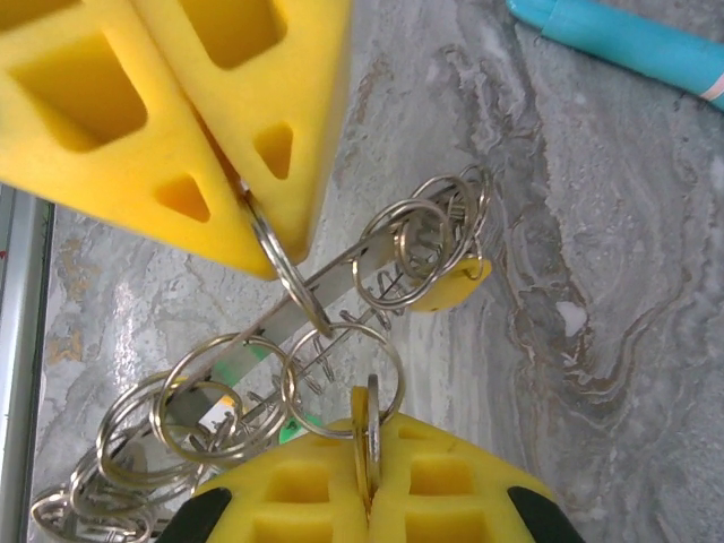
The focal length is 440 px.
So which is further, pixel <31, 226> or pixel <477, 27>? Reply in plain English.
Comparing pixel <477, 27> and pixel <31, 226>, the more distant object is pixel <477, 27>.

How far away does pixel <535, 140> sit from the point where this was shot? Reply in plain English.
Pixel <535, 140> has a depth from the camera of 31 cm.

Distance between pixel <626, 181> and pixel <477, 27> please
Reply in plain English.
Measured in 3D, the distance from pixel <626, 181> to pixel <477, 27> is 17 cm.

If you measured straight from pixel <42, 459> to pixel <535, 140> with a ruler, what would you get? Reply in plain English.
The distance separating pixel <42, 459> and pixel <535, 140> is roughly 35 cm.

how far between pixel <31, 226> and pixel <433, 75>
Reply in plain English.
A string stretched from pixel <31, 226> to pixel <433, 75> would measure 28 cm.

In this picture, how far from the camera is pixel <42, 459>? Reply in plain English.
The scene depth at pixel <42, 459> is 20 cm.

